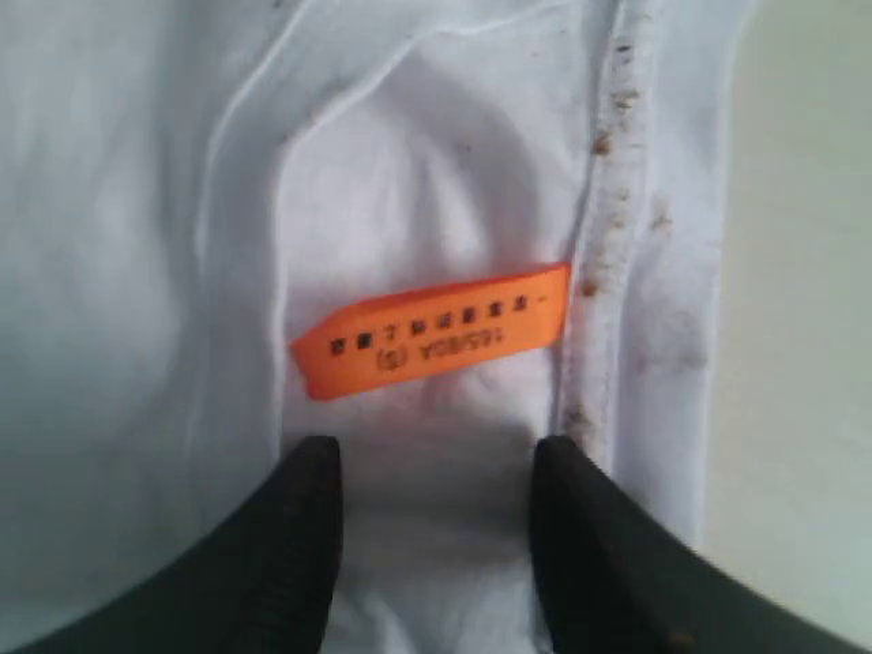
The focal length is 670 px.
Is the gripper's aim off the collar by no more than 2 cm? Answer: nope
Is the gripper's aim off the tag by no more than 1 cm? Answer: nope
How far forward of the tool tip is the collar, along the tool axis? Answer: about 1.7 cm
